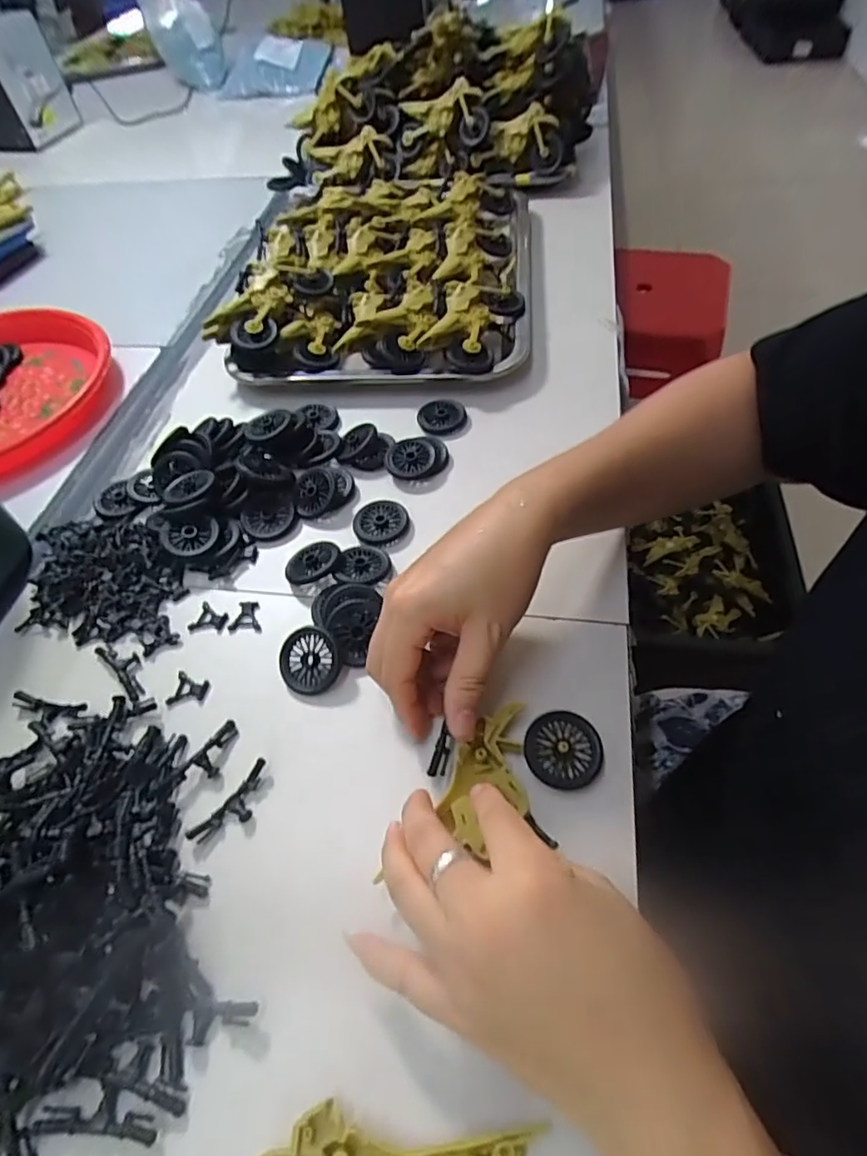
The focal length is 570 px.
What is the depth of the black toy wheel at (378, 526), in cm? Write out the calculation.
Edge pixels: (352, 523), (410, 523)
Actual size ≈ 4.0 cm
Apparent size = 410 - 352 = 58 px
Distance from the camera = focal length * actual size / apparent size = 570 * 4.0 / 58 = 39.3 cm
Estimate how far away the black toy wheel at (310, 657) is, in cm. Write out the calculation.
Edge pixels: (310, 625), (310, 698)
Actual size ≈ 4.2 cm
Apparent size = 698 - 625 = 73 px
Distance from the camera = focal length * actual size / apparent size = 570 * 4.2 / 73 = 32.8 cm
